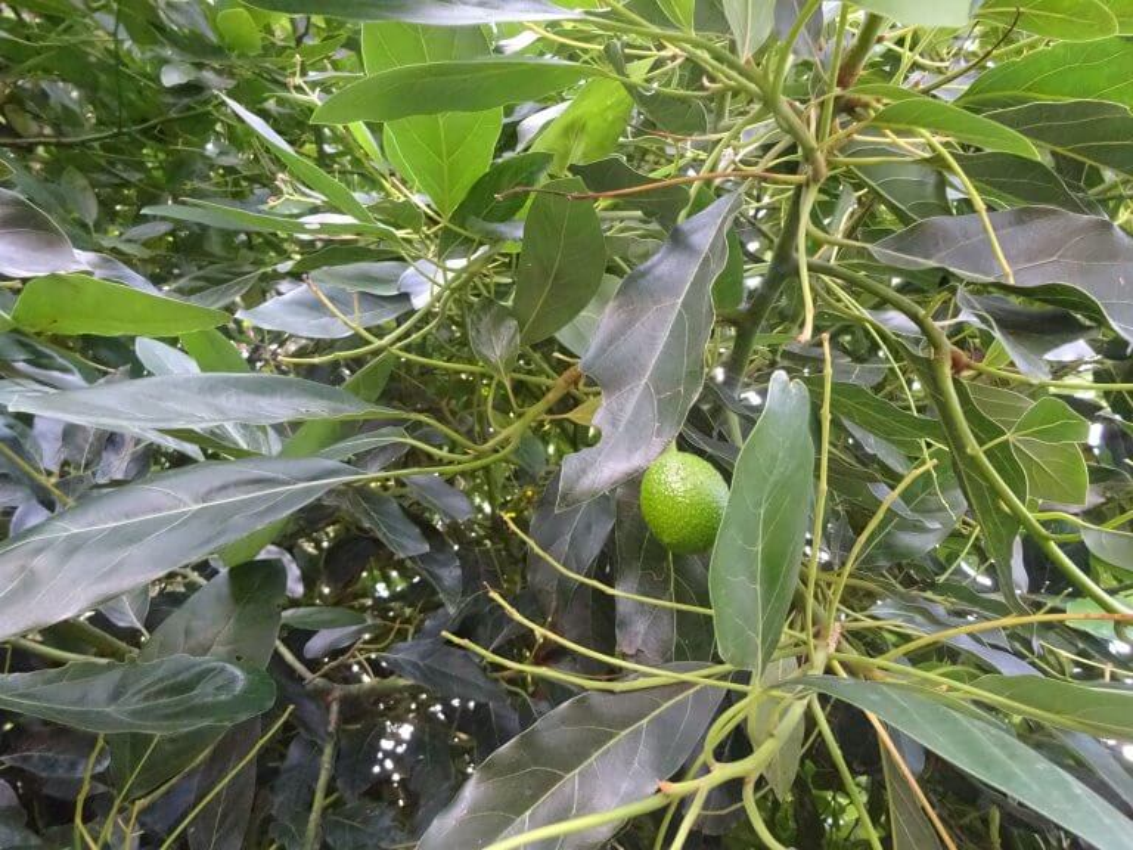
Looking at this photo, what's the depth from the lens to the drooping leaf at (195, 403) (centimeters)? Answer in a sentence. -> Seen from the camera, the drooping leaf at (195, 403) lies at a depth of 62.5 cm.
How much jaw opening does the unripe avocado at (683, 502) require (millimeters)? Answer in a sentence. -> Side to side, the width of the unripe avocado at (683, 502) is about 43 mm.
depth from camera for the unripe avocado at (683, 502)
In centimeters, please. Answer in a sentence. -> The range from the camera to the unripe avocado at (683, 502) is 62.2 cm.
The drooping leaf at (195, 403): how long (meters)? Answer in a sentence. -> The span of the drooping leaf at (195, 403) along its longest direction is 0.186 m.
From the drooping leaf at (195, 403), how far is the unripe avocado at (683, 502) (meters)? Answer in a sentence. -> The drooping leaf at (195, 403) and the unripe avocado at (683, 502) sit about 0.252 m from each other.
